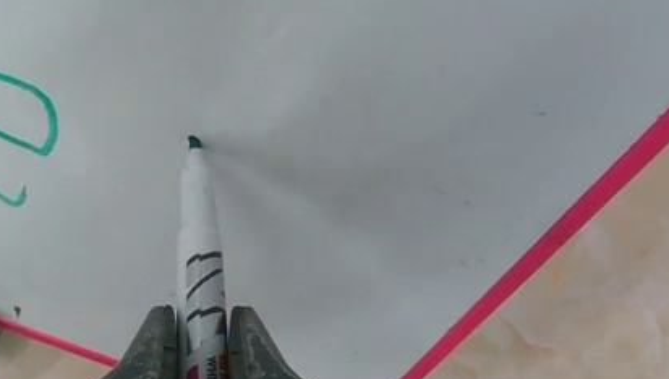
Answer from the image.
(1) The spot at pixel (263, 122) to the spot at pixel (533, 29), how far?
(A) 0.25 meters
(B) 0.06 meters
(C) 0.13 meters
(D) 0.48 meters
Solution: (B)
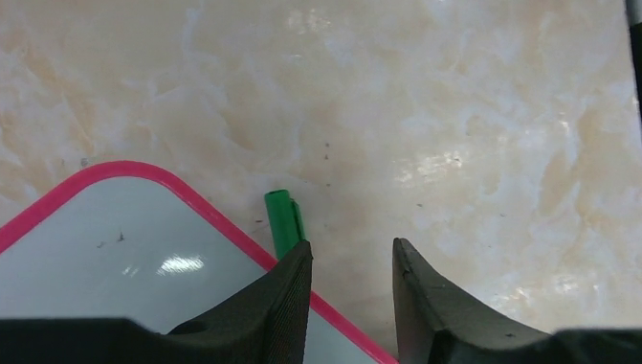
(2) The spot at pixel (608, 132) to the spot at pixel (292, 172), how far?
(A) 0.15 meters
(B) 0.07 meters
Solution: (A)
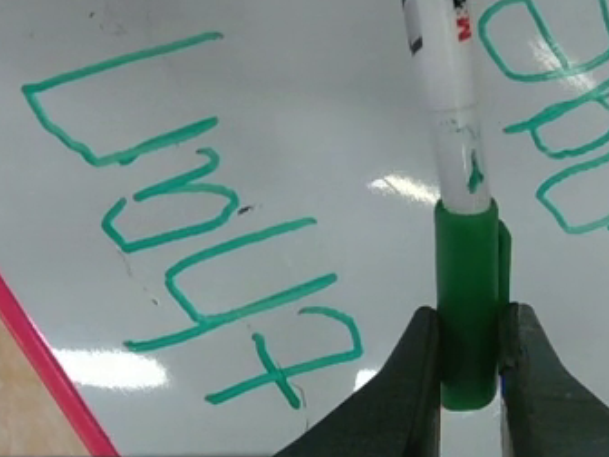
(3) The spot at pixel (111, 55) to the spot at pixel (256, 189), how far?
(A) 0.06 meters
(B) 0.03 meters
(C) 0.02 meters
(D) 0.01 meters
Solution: (A)
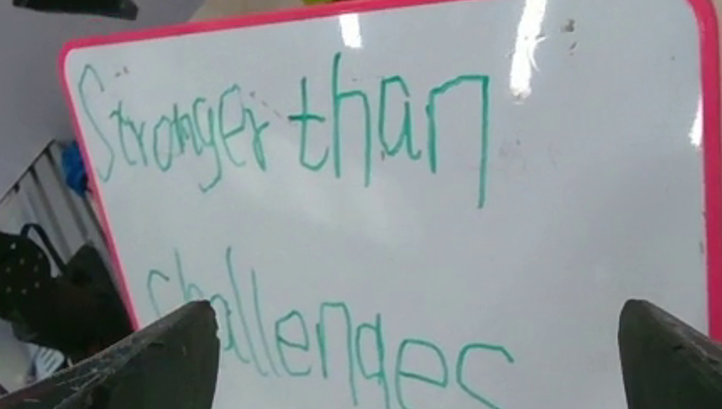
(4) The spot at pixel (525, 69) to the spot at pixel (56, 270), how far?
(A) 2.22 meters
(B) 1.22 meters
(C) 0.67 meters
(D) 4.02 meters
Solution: (C)
